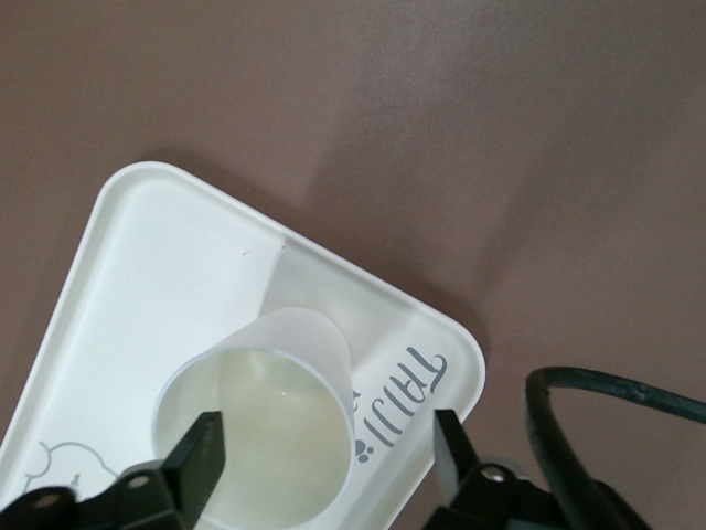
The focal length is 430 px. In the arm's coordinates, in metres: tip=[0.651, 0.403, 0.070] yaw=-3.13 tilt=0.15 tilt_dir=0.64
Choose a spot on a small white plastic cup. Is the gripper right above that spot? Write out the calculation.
Small white plastic cup: pixel (278, 381)
Where the gripper would land: (343, 370)
Offset right in the picture ~ -0.038 m
Offset up in the picture ~ -0.017 m
Picture right, in the arm's axes = (cos(yaw), sin(yaw)) = (cos(-3.13), sin(-3.13)) = (-1.000, -0.012)
Picture up, in the arm's axes = (-sin(yaw), cos(yaw)) = (0.012, -1.000)
Move = offset right * picture right + offset up * picture up = -0.038 * (-1.000, -0.012) + (-0.017) * (0.012, -1.000) = (0.038, 0.017) m
Goal = tip + move = (0.651, 0.403) + (0.038, 0.017) = (0.689, 0.420) m
Length of the move = sqrt(0.038**2 + 0.017**2) = 0.042 m
Lined up (within 0.02 m)? 0.042 >= 0.02, so no
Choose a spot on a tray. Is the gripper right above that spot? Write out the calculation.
Tray: pixel (178, 265)
Where the gripper would land: (343, 370)
Offset right in the picture ~ -0.091 m
Offset up in the picture ~ 0.047 m
Picture right, in the arm's axes = (cos(yaw), sin(yaw)) = (cos(-3.13), sin(-3.13)) = (-1.000, -0.012)
Picture up, in the arm's axes = (-sin(yaw), cos(yaw)) = (0.012, -1.000)
Move = offset right * picture right + offset up * picture up = -0.091 * (-1.000, -0.012) + 0.047 * (0.012, -1.000) = (0.092, -0.046) m
Goal = tip + move = (0.651, 0.403) + (0.092, -0.046) = (0.743, 0.357) m
Length of the move = sqrt(0.092**2 + (-0.046)**2) = 0.103 m
Lined up (within 0.02 m)? 0.103 >= 0.02, so no
